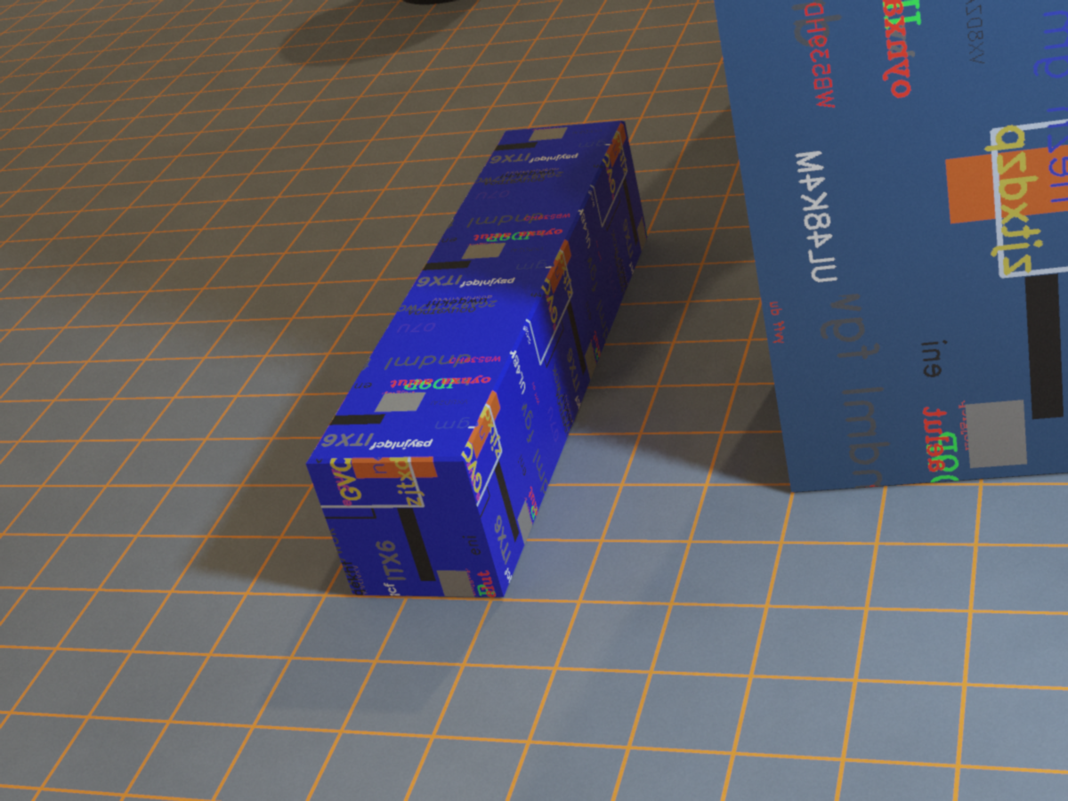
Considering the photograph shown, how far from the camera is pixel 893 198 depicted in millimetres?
338

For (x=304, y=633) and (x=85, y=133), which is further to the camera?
(x=85, y=133)

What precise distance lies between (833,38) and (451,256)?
0.147 meters

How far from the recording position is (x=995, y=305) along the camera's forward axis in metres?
0.349

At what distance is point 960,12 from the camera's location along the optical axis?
0.313 meters

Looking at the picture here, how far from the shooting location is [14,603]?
418 mm

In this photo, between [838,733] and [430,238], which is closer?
[838,733]

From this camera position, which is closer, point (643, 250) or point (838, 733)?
point (838, 733)

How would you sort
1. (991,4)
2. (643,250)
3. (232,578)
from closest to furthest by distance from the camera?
(991,4) < (232,578) < (643,250)

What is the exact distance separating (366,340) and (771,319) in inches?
6.76

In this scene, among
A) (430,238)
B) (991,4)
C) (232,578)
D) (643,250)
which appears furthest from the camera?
(430,238)

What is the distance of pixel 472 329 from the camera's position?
15.80 inches

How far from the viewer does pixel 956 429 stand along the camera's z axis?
0.369 m

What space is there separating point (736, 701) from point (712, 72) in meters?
0.336

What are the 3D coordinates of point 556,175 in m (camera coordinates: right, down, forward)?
(0.007, -0.065, 0.465)

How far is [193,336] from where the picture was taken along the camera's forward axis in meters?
0.521

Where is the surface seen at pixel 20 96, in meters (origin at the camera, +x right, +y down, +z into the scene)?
(-0.246, -0.145, 0.764)

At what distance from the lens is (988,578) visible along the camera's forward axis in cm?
34.8

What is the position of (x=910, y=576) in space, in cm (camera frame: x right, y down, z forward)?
(8.3, 3.9, 35.4)

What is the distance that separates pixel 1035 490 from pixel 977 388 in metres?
0.029

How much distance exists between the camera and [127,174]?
651 millimetres

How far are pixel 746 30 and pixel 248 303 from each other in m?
0.255

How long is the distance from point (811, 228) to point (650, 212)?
184 mm
